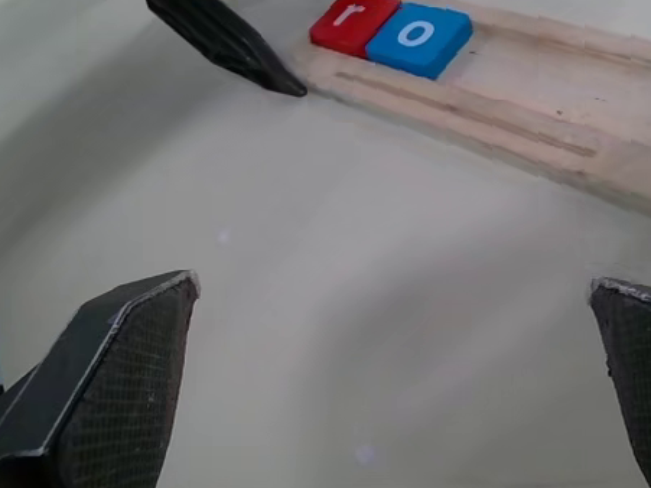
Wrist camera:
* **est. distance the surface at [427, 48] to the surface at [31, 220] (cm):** 18.3
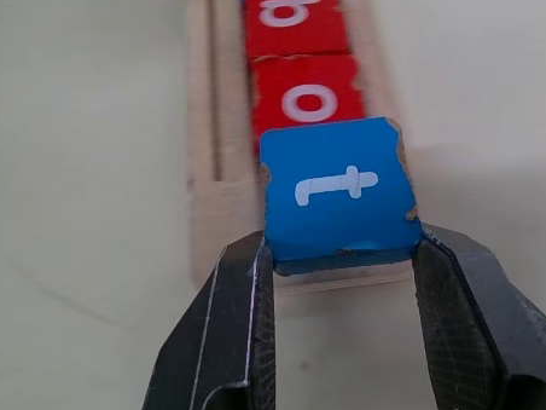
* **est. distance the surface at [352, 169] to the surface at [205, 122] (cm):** 5.5
